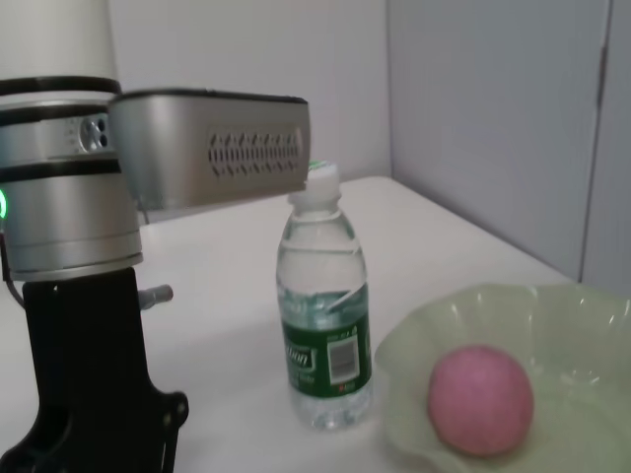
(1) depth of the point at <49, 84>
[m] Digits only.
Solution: 0.238
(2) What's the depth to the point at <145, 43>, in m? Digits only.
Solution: 0.723
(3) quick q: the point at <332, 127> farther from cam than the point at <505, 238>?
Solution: Yep
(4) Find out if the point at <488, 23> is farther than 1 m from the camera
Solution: Nope
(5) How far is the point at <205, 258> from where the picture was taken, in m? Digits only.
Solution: 0.686
